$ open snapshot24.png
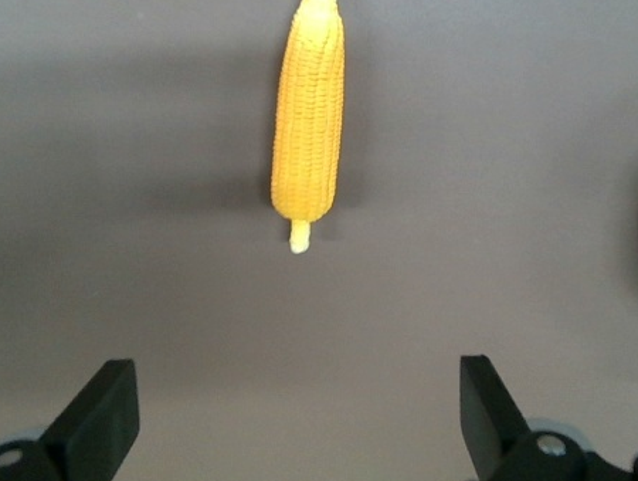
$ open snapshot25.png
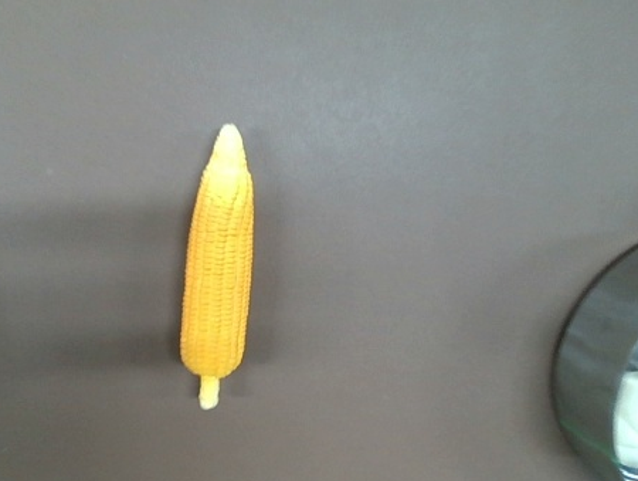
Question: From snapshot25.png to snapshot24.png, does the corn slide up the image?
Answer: yes

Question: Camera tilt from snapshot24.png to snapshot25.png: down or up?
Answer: up

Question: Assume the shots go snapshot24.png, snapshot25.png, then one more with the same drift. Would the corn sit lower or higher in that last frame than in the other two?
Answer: lower

